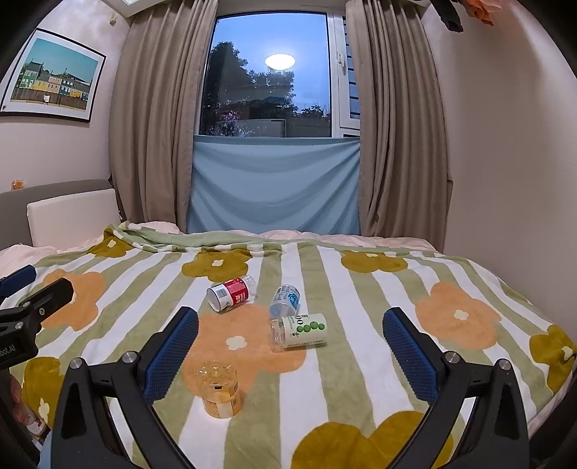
[INFO] 3D distance between the flowered blanket seen at (361, 361) and pixel (327, 110): 4.9ft
[INFO] 3D distance between pixel (281, 167) and pixel (397, 90): 3.1ft
[INFO] 3D distance between pixel (327, 93) and pixel (453, 377): 5.5ft
[INFO] 3D distance between pixel (253, 185) and pixel (179, 178): 1.5ft
[INFO] the flowered blanket seen at (361, 361)/pixel (453, 377) farther from lens: The flowered blanket seen at (361, 361)
[INFO] nearer of pixel (327, 93) and pixel (397, 90): Pixel (397, 90)
[INFO] pixel (179, 178) z-depth: 3.8ft
[INFO] pixel (281, 167) distance from lens: 4.3ft
